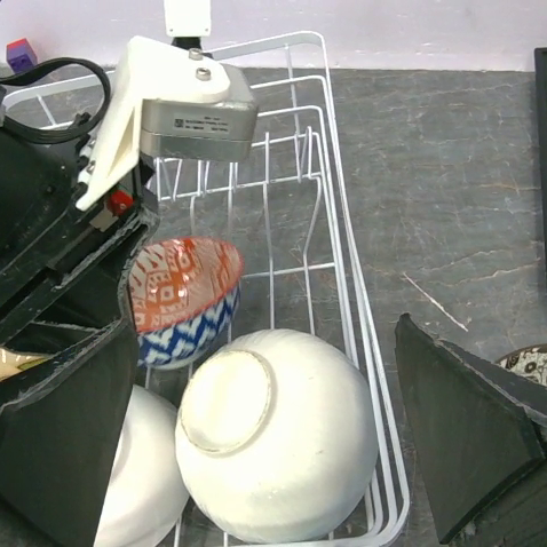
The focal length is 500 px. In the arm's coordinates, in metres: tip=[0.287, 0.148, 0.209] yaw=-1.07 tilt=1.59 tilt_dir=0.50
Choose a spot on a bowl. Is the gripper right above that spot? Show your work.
Bowl: at (277, 429)
Going straight down, the gripper lands at: (311, 455)
Gap right in the picture ≈ -0.014 m
Gap up in the picture ≈ 0.010 m
Picture right, in the arm's axes = (cos(yaw), sin(yaw)) = (cos(-1.07), sin(-1.07)) = (0.480, -0.877)
Picture up, in the arm's axes = (-sin(yaw), cos(yaw)) = (0.877, 0.480)
Move = gap right · picture right + gap up · picture up = -0.014 · (0.480, -0.877) + 0.010 · (0.877, 0.480) = (0.002, 0.017) m
Goal = tip + move = (0.287, 0.148) + (0.002, 0.017) = (0.289, 0.165) m
Distance to move = √(0.002² + 0.017²) = 0.017 m
Lined up (within 0.02 m)? 0.017 < 0.02, so yes
